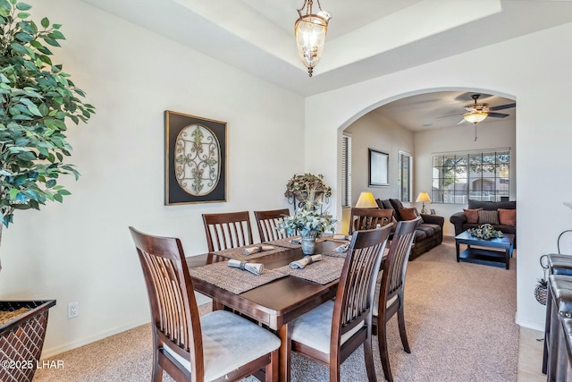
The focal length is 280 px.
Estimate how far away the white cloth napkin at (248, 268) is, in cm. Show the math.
Opposite edges: (227, 264), (264, 270)
Physical size ≈ 21.9 cm
Size in pixels = √((264 − 227)² + (270 − 264)²) = 37 px
Depth = focal length × physical size ÷ size in pixels = 280 × 21.9 ÷ 37 = 165.7 cm
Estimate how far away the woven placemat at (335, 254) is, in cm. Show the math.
Opposite edges: (323, 253), (346, 255)
Physical size ≈ 17.5 cm
Size in pixels = √((346 − 323)² + (255 − 253)²) = 23 px
Depth = focal length × physical size ÷ size in pixels = 280 × 17.5 ÷ 23 = 213.0 cm
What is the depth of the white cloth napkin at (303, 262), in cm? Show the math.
Opposite edges: (290, 267), (321, 255)
Physical size ≈ 21.6 cm
Size in pixels = √((321 − 290)² + (267 − 255)²) = 33 px
Depth = focal length × physical size ÷ size in pixels = 280 × 21.6 ÷ 33 = 183.3 cm
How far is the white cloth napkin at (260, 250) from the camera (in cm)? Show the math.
Opposite edges: (243, 252), (273, 246)
Physical size ≈ 24.3 cm
Size in pixels = √((273 − 243)² + (252 − 246)²) = 31 px
Depth = focal length × physical size ÷ size in pixels = 280 × 24.3 ÷ 31 = 219.5 cm
